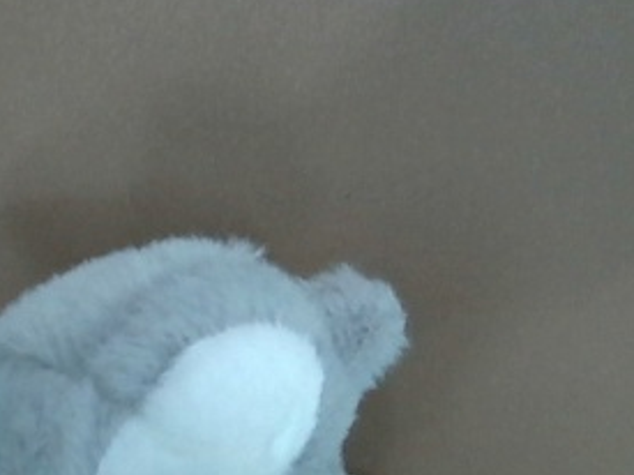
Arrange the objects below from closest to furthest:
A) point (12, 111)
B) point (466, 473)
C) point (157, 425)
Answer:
point (157, 425) → point (12, 111) → point (466, 473)

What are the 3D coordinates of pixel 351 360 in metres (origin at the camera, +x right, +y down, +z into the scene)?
(0.006, 0.022, 0.160)

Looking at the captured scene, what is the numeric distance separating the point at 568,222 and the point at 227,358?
4.22 inches

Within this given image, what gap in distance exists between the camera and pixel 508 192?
0.202 m

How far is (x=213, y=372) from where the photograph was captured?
0.122m

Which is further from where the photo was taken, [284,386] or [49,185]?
[49,185]

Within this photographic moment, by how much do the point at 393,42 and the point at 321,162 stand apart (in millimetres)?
30

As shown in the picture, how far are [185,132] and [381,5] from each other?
0.166 ft

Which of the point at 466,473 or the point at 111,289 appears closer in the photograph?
the point at 111,289

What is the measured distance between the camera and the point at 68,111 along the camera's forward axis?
194 millimetres

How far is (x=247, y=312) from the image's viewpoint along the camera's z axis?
0.431ft

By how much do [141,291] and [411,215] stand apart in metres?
0.084

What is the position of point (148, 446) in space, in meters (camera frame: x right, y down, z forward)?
(-0.023, 0.028, 0.121)

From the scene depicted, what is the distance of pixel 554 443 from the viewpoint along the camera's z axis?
0.215 meters

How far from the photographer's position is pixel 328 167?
0.654ft

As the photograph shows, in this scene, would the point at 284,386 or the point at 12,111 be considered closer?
the point at 284,386

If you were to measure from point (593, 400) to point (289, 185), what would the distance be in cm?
8.5

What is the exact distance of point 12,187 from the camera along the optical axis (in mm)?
194

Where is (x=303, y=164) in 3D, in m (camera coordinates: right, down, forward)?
(-0.003, -0.016, 0.199)

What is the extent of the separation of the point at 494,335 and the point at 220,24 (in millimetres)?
93

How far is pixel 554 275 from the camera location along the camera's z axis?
0.678 feet

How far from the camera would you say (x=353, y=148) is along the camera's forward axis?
19.9cm

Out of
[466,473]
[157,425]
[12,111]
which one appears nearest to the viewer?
[157,425]
